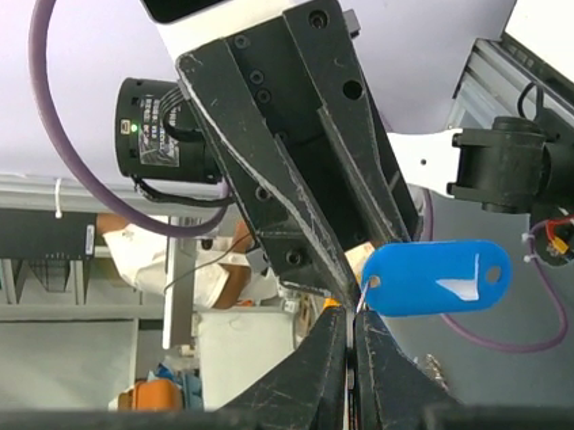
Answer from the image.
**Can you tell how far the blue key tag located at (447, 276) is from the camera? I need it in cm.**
16

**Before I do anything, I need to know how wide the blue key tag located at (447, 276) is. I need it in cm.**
2

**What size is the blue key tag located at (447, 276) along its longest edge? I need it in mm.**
45

